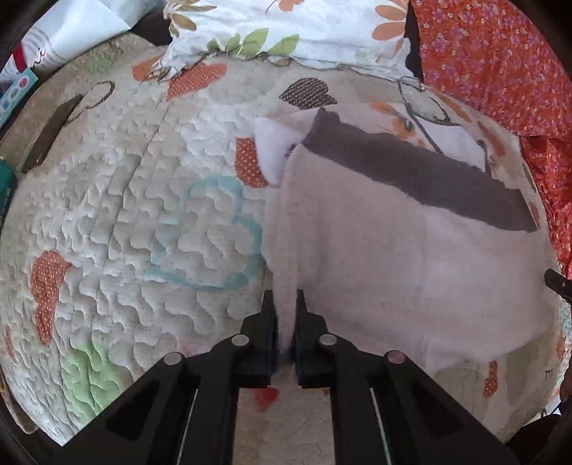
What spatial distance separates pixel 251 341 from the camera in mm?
76

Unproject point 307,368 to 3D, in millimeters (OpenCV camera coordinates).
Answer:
(8, 45, 67)

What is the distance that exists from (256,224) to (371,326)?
11.2 cm

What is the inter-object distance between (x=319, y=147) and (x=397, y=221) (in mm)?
88

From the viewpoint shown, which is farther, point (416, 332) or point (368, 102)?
point (368, 102)

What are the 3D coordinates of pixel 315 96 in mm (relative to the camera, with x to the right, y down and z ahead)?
(40, -174, 226)

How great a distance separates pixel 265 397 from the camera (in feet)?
0.38

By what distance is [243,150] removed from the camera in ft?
0.63

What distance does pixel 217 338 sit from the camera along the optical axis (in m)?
0.13

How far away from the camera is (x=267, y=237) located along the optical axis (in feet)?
0.53

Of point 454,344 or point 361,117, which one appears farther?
point 361,117

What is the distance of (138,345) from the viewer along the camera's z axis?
0.12m

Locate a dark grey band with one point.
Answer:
(411,168)

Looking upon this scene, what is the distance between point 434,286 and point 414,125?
19.9cm

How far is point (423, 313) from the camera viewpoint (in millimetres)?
134

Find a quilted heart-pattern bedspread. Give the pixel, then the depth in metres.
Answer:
[125, 215], 0.154 metres

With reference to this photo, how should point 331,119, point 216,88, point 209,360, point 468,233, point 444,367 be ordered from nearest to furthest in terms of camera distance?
point 209,360
point 444,367
point 468,233
point 331,119
point 216,88

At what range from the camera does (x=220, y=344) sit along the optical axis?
0.236ft

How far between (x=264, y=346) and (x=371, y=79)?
0.36m

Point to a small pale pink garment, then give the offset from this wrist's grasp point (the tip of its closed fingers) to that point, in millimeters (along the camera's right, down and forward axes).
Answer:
[393,258], offset (81, -21, 16)
